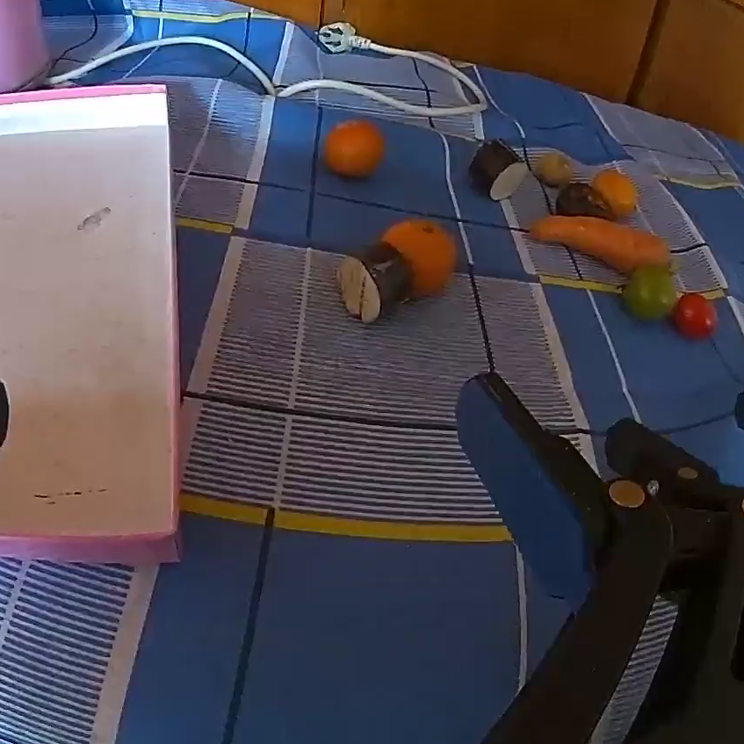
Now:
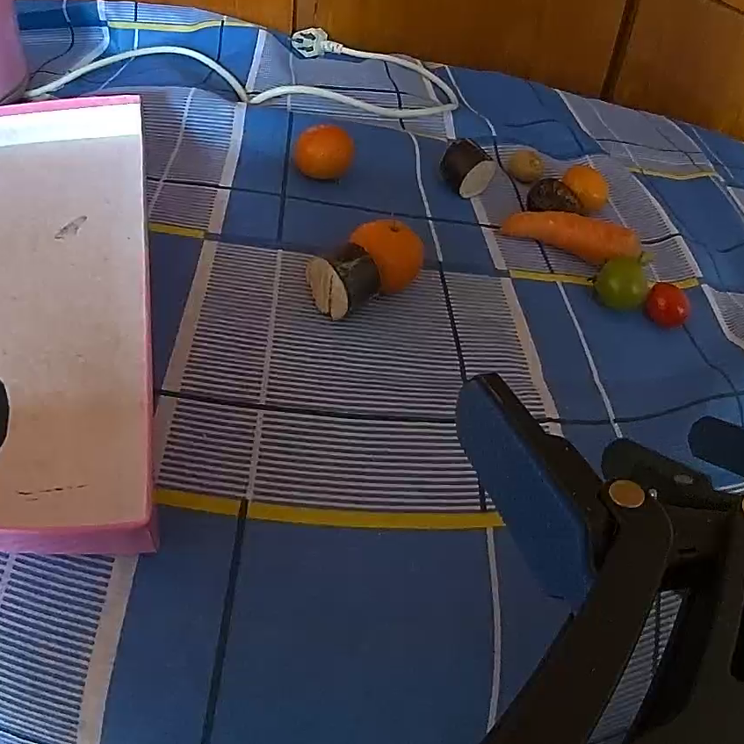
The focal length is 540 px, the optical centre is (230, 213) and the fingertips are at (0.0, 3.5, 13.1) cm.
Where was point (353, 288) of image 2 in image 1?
[385, 290]
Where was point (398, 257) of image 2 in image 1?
[430, 259]
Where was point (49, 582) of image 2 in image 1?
[64, 591]
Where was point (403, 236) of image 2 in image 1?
[435, 238]
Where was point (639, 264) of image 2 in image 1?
[667, 274]
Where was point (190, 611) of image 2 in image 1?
[211, 623]
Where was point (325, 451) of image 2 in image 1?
[355, 459]
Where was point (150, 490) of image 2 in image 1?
[176, 497]
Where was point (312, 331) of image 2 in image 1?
[342, 334]
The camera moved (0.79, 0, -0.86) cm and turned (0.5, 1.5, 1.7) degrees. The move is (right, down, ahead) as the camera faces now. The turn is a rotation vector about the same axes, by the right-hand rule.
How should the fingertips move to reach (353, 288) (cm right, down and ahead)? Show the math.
In image 1: (385, 290)
Lens distortion: too large to triangulate
Estimated depth ≈ 23.9 cm
Right of the camera = (x - centre x) * depth / focal length = (353 - 230) * 23.9 / 540 = 5.4 cm
Down from the camera = (y - centre y) * depth / focal length = (288 - 213) * 23.9 / 540 = 3.3 cm
From the fingertips = (right, down, depth) - fingertips = (5.4, 3.3, 23.9) - (0.0, 3.5, 13.1) = (5.4, -0.2, 10.8) cm
Would the fingertips close on that exact spot? no
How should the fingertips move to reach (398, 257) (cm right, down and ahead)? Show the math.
In image 1: (430, 259)
Lens distortion: too large to triangulate
Estimated depth ≈ 25.6 cm
Right of the camera ≈ 8.2 cm
Down from the camera ≈ 2.2 cm
From the fingertips = (right, down, depth) - fingertips = (8.2, 2.2, 25.6) - (0.0, 3.5, 13.1) = (8.2, -1.3, 12.5) cm
Would the fingertips close on that exact spot? no
